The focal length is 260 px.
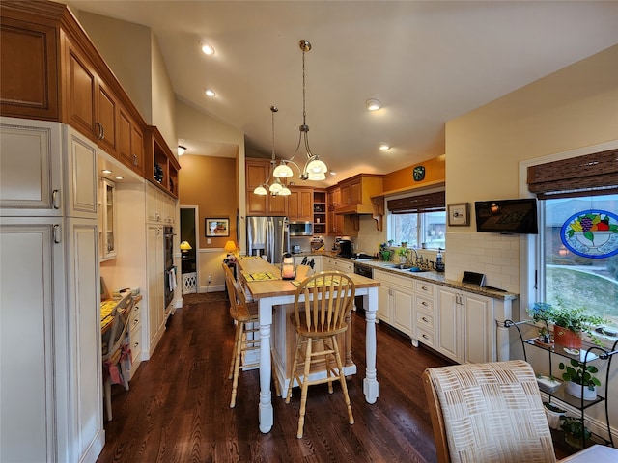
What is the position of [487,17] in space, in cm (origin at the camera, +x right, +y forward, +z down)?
(121, 177, -146)

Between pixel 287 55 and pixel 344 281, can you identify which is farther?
pixel 287 55

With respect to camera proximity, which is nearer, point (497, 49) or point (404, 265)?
point (497, 49)

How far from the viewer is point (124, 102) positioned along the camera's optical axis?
90.0 inches

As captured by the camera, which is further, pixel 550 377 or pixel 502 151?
pixel 502 151

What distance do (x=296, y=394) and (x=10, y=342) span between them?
1.94 m

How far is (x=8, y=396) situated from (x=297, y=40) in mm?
3189

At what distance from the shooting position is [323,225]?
248 inches

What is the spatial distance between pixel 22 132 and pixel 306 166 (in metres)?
1.71

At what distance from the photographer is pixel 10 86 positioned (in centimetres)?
127

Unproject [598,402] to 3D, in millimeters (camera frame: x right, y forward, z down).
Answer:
(1913, 1721, 1134)

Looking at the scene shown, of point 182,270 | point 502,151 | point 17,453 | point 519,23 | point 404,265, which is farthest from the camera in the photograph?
point 182,270

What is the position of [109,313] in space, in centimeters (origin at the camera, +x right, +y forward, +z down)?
(-170, 222, 70)

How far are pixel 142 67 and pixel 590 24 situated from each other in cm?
383

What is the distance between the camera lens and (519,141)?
224 centimetres

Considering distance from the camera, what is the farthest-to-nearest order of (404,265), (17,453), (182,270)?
(182,270)
(404,265)
(17,453)

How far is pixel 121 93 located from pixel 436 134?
329cm

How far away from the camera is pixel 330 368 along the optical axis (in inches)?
85.4

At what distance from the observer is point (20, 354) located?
129cm

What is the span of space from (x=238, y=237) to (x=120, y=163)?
356cm

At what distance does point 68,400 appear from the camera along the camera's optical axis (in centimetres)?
137

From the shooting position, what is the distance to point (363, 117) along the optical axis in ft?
10.8

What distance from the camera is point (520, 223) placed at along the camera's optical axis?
218cm
